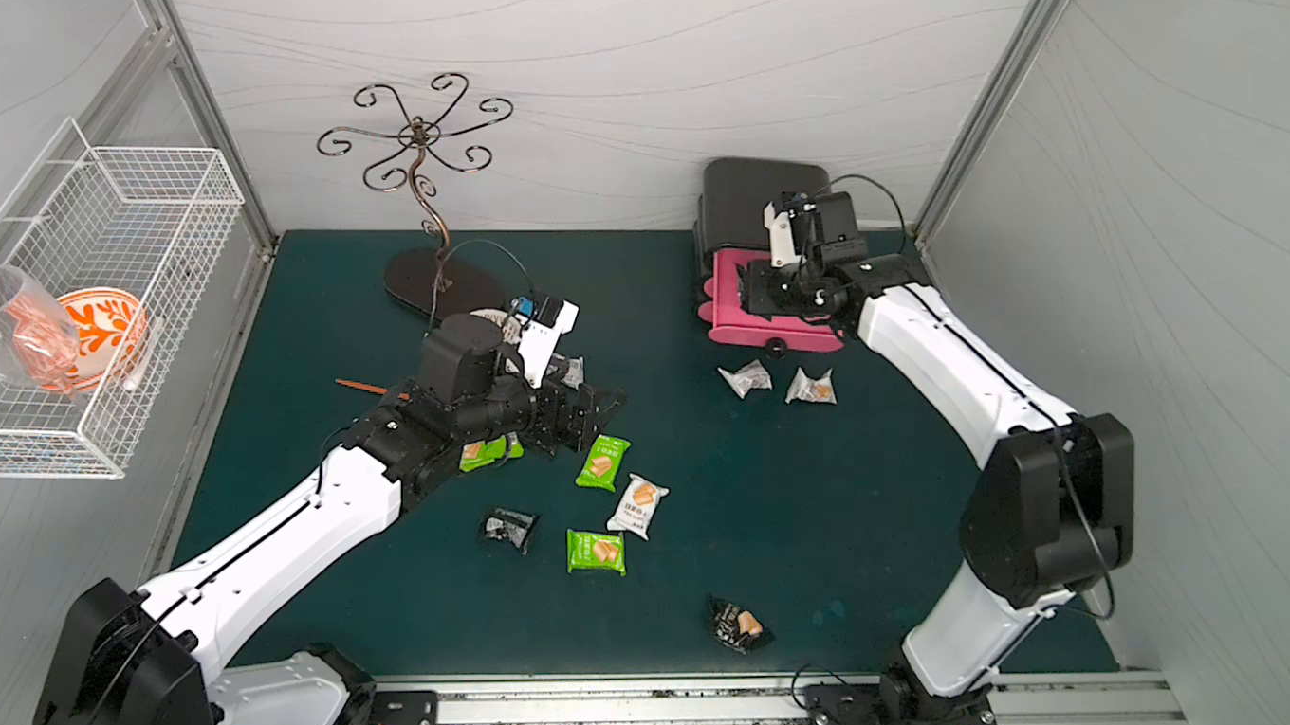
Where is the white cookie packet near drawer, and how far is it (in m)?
(754, 374), 1.020 m
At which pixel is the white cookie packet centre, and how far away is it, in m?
(635, 511), 0.899 m
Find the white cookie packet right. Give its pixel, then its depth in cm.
(820, 389), 100.7 cm
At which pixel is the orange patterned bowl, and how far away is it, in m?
(110, 326), 0.688 m
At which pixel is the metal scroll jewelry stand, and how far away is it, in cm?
(440, 279), 114.5 cm
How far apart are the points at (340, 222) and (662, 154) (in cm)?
58.7
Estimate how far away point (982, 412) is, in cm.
51.4
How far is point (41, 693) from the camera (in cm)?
42.7
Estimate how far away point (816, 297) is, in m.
0.676
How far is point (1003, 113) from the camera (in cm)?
105.9
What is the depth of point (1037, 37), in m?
0.965
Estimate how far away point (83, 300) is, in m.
0.676
